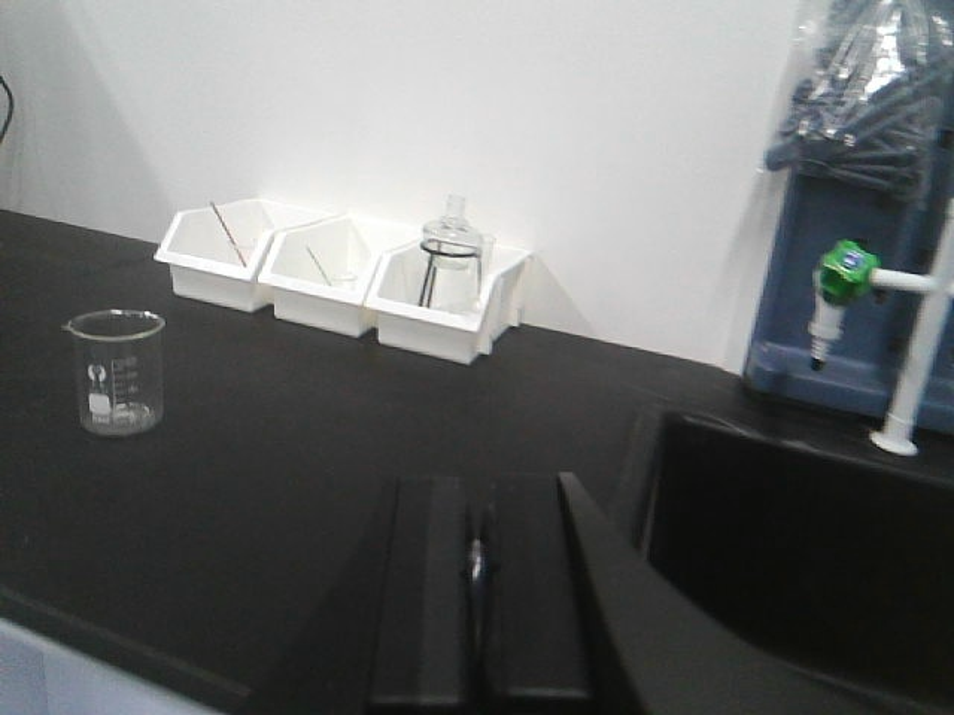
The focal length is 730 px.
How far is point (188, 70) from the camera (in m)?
1.187
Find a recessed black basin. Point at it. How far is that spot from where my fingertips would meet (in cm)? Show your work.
Where the fingertips would meet: at (479, 519), depth ~ 12.0 cm
Recessed black basin: at (820, 554), depth ~ 80.3 cm
Ahead = object depth - fingertip depth = 80.3 - 12.0 = 68.3 cm
Right of the fingertips ~ 37.0 cm
Down from the fingertips ~ 20.6 cm
Total distance = sqrt(ahead**2 + right**2 + down**2) = sqrt(68.3**2 + 37.0**2 + 20.6**2) = 80.4 cm
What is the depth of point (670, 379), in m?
0.971
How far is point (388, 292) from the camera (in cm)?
96.5
